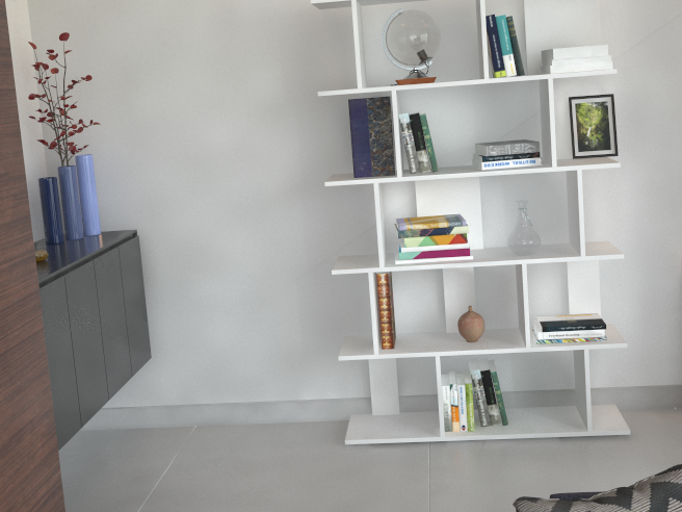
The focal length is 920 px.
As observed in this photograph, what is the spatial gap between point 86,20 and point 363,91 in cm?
130

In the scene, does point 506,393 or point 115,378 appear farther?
point 506,393

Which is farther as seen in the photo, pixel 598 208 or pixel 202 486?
pixel 598 208

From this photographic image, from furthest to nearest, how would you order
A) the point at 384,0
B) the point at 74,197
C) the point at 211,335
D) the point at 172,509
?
the point at 211,335, the point at 74,197, the point at 384,0, the point at 172,509

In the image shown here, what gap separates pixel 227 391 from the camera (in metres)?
4.18

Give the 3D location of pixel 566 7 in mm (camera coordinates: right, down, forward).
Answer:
(919, -1012, 3698)

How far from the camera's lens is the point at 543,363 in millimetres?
4020

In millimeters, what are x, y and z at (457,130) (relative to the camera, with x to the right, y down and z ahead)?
(495, -531, 3864)

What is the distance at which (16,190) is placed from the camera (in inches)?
110

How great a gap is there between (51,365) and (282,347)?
4.08 feet

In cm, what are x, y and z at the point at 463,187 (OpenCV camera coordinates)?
(52, -29, 388)

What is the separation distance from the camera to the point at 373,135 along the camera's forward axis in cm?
367

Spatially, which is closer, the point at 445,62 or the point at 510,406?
the point at 445,62

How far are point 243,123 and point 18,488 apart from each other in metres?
1.82

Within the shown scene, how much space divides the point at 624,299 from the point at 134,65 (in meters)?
2.33

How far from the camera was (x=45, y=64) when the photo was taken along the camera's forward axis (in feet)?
12.2

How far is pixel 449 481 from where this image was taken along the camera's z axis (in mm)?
3451

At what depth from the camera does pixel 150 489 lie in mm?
3581

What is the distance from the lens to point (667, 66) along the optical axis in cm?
374

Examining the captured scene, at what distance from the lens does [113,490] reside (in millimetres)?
3596

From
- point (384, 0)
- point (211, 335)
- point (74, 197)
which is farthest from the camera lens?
point (211, 335)

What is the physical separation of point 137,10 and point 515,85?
1.64 meters

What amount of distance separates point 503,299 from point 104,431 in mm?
1901
